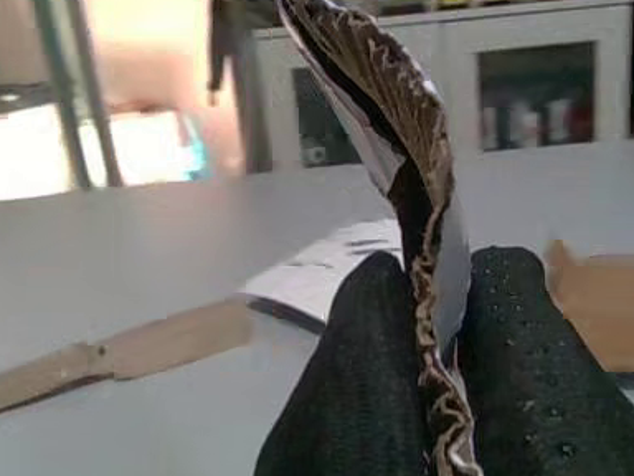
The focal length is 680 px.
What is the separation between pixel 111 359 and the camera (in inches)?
15.16

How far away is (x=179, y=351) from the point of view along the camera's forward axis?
0.39 meters

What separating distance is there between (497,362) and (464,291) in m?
0.01

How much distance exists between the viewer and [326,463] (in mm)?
61

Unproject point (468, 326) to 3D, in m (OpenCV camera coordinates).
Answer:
(0.017, 0.010, 0.076)

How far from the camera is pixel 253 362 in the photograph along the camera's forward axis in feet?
1.20

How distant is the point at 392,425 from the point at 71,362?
1.178 feet

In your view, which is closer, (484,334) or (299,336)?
(484,334)

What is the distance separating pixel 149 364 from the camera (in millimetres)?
376

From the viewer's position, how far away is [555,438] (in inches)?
2.31

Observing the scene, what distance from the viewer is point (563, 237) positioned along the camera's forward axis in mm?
489

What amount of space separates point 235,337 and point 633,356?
0.711 feet

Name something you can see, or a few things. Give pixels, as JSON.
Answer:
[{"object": "white paper scrap", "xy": [331, 280]}]

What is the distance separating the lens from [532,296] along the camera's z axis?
74mm

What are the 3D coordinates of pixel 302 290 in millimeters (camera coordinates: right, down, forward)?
(-8, 31, 404)

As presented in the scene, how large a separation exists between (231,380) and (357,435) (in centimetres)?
29.8
